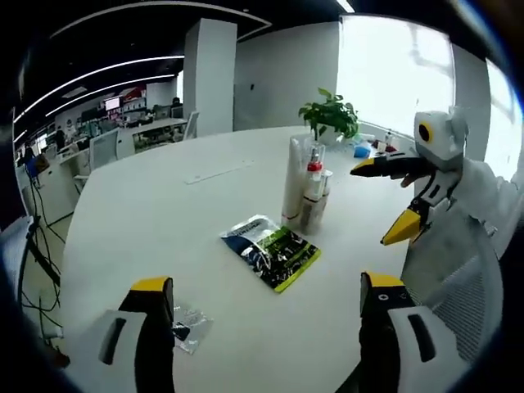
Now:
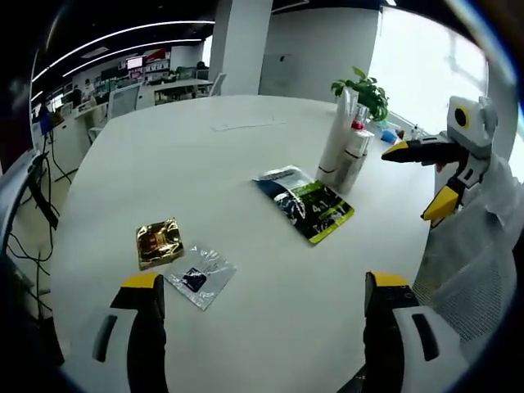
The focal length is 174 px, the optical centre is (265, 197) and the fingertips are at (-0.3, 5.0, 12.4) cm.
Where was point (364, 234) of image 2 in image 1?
[332, 272]
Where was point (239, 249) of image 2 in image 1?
[214, 305]
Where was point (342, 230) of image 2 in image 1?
[308, 273]
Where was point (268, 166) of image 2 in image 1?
[236, 218]
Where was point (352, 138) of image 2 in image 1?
[309, 183]
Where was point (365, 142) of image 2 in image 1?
[323, 184]
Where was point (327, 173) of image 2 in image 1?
[290, 219]
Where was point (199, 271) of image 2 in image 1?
[183, 324]
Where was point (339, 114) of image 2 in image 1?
[291, 163]
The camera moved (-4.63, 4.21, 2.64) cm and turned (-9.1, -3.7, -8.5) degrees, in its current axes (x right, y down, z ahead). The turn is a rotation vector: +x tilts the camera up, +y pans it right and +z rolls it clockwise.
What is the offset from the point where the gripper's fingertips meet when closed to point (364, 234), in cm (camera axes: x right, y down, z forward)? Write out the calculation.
Same point in image 1: (332, 272)
Lens distortion: too large to triangulate
Depth ≈ 24.2 cm
Right of the camera ≈ 15.9 cm
Down from the camera ≈ 6.0 cm
From the fingertips = (right, down, depth) − fingertips = (15.9, 6.0, 24.2) − (-0.3, 5.0, 12.4) = (16.2, 1.0, 11.8) cm
Between the fingers? no
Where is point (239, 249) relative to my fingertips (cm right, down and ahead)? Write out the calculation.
Same point in image 1: (214, 305)
Lens distortion: too large to triangulate
Depth ≈ 20.1 cm
Right of the camera ≈ -3.1 cm
Down from the camera ≈ 6.2 cm
From the fingertips = (right, down, depth) − fingertips = (-3.1, 6.2, 20.1) − (-0.3, 5.0, 12.4) = (-2.8, 1.2, 7.7) cm
Between the fingers? no
